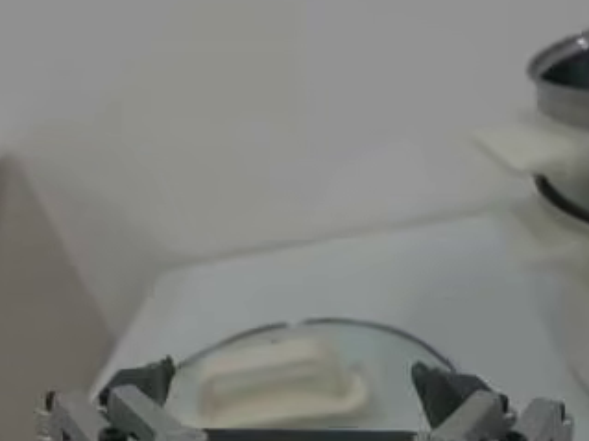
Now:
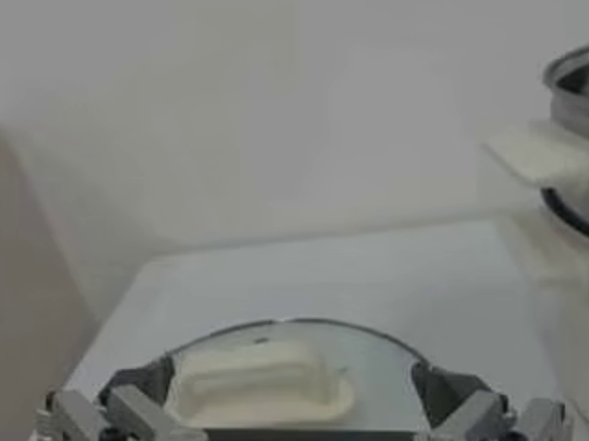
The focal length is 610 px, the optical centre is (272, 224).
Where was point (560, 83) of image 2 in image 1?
[544, 75]
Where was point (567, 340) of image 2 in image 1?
[570, 321]
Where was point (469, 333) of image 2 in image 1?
[478, 322]
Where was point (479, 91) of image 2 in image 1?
[472, 87]
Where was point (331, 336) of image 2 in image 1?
[343, 334]
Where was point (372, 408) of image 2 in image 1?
[385, 401]
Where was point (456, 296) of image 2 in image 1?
[463, 287]
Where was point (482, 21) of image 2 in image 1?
[471, 18]
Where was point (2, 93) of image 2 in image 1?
[10, 119]
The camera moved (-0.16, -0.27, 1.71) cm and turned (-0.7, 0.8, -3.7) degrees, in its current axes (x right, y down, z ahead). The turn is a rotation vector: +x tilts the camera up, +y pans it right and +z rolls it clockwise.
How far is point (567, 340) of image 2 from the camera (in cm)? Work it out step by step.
Match in image 1: (570, 321)
Lens distortion: small
Corrected for the turn = (570, 321) rotated by (0.7, -0.8, 3.7) degrees = (552, 331)
Parallax in x = 552 − 567 = -15 px
Pixels from centre = 552 − 272 = 280 px
Depth = (focal length × move right − pixels from centre × move ahead) / parallax = (610 × (-0.16) − 280 × 1.71) / (-15) = (-97.6 − 478.8) / (-15) = -576.4 / (-15) = 38.4 cm
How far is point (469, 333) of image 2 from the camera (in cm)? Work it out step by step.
Match in image 1: (478, 322)
Lens distortion: small
Corrected for the turn = (478, 322) rotated by (0.7, -0.8, 3.7) degrees = (462, 327)
Parallax in x = 462 − 469 = -7 px, too small to triangulate
Depth ≈ 51.5 cm
